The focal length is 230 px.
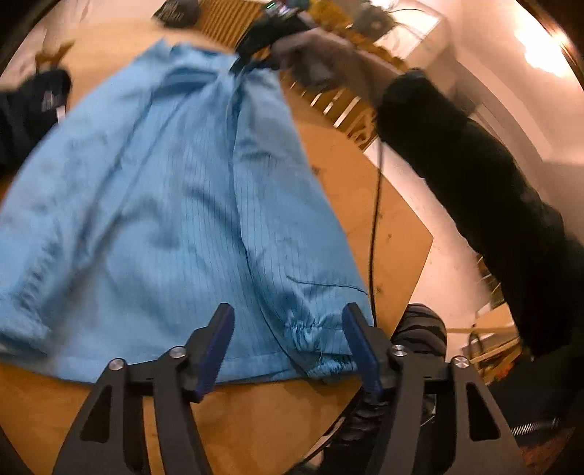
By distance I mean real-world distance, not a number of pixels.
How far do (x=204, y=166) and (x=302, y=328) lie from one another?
0.594ft

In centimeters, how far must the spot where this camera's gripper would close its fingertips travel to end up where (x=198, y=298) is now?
7.4

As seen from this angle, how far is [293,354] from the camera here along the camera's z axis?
0.163 metres

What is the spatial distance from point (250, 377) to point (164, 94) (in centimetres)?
37.0

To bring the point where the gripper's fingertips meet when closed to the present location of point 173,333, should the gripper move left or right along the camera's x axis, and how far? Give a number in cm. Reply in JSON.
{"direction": "left", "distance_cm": 8.4}

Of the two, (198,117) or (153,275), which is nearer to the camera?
(153,275)

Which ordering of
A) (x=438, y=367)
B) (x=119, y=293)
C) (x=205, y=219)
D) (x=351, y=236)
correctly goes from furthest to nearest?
(x=351, y=236), (x=205, y=219), (x=119, y=293), (x=438, y=367)

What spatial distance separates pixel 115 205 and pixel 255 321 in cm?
16.0

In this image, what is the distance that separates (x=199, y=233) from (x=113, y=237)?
7.9cm

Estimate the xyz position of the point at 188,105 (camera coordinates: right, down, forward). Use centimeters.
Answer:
(-13.8, -19.1, 24.1)

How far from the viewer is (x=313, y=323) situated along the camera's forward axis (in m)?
0.156

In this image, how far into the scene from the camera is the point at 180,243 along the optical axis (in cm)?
17.1

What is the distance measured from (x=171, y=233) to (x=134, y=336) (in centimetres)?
9.0

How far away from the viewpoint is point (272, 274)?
167 millimetres

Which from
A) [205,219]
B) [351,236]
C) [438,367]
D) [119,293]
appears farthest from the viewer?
[351,236]

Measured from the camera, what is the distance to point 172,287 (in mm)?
152

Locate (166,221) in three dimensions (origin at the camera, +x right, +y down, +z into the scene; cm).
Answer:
(-10.6, -2.0, 17.2)

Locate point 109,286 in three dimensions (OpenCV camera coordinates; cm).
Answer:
(-13.9, 3.2, 13.0)

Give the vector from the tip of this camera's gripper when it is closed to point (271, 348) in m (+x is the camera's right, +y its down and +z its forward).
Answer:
(-0.014, 0.049, 0.038)

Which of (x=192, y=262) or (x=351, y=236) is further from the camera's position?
(x=351, y=236)

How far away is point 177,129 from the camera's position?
214 millimetres

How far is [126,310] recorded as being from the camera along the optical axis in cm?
13.0

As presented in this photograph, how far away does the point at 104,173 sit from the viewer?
153 millimetres

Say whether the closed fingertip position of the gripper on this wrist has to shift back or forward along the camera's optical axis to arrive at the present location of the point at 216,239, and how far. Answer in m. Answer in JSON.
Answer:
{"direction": "forward", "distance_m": 0.055}

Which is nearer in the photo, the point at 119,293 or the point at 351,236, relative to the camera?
the point at 119,293

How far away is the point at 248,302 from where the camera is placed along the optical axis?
0.176 meters
